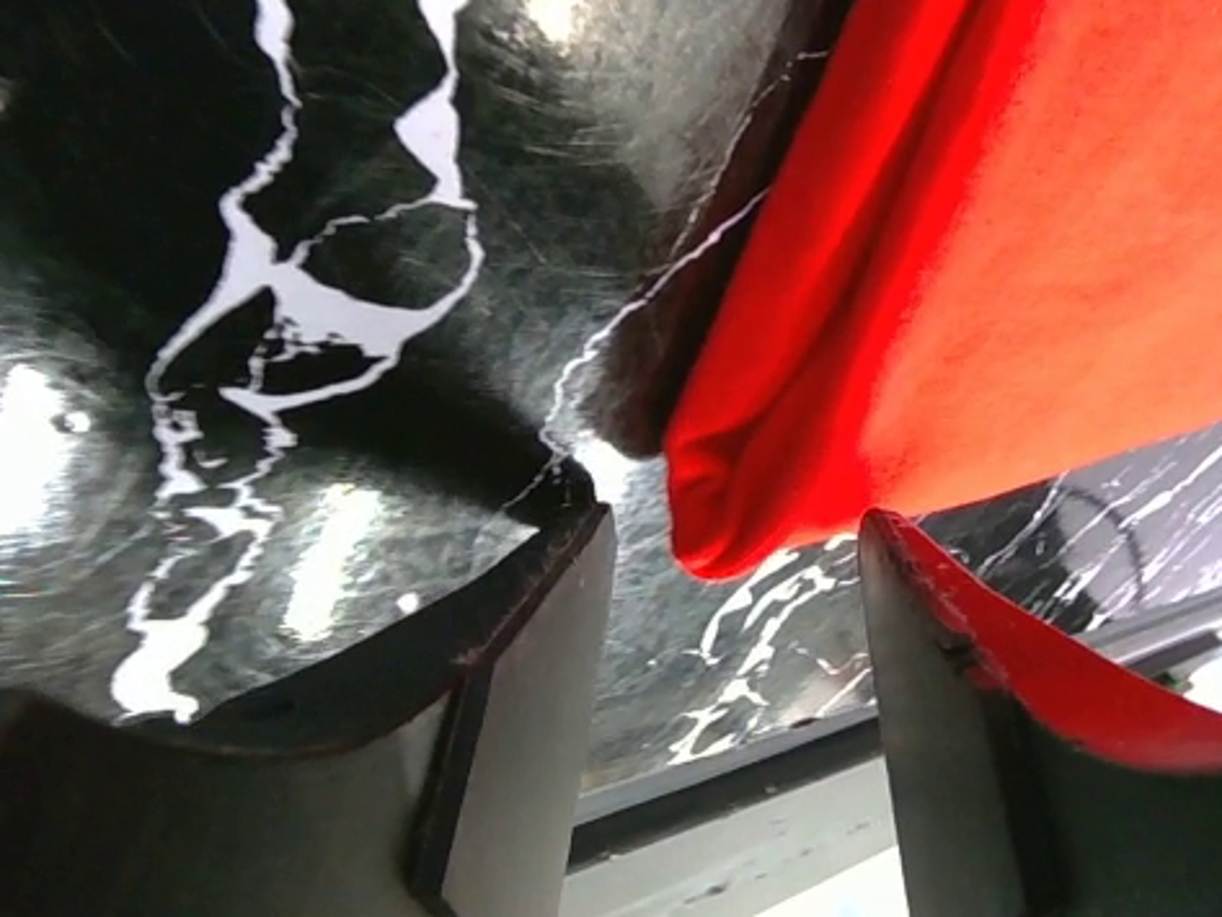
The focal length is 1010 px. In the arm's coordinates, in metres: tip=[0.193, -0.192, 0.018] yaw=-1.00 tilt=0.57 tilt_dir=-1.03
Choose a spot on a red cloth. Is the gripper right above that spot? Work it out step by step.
Red cloth: at (1181, 133)
Where the gripper would land: (727, 529)
Error right in the picture ≈ 0.069 m
Error up in the picture ≈ 0.048 m
Picture right, in the arm's axes = (cos(yaw), sin(yaw)) = (cos(-1.00), sin(-1.00)) = (0.540, -0.841)
Picture up, in the arm's axes = (-sin(yaw), cos(yaw)) = (0.841, 0.540)
Move = error right × picture right + error up × picture up = 0.069 × (0.540, -0.841) + 0.048 × (0.841, 0.540) = (0.078, -0.032) m
New position = tip + move = (0.193, -0.192) + (0.078, -0.032) = (0.271, -0.224) m
Length of the move = √(0.078² + (-0.032)²) = 0.084 m
Lined up (within 0.02 m)? 0.084 ≥ 0.02, so no
